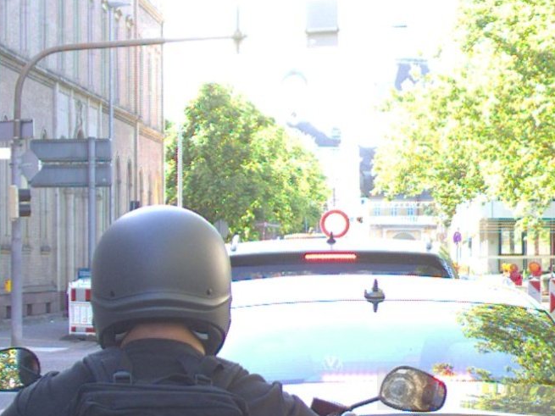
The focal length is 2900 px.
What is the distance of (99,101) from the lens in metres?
74.4

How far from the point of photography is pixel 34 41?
63.9 m

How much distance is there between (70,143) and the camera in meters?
65.2

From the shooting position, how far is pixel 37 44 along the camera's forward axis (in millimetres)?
64201

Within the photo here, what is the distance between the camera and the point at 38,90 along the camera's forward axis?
2524 inches

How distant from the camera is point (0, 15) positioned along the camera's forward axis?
6081 cm

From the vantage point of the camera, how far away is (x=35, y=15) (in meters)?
63.9

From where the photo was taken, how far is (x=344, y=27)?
171ft
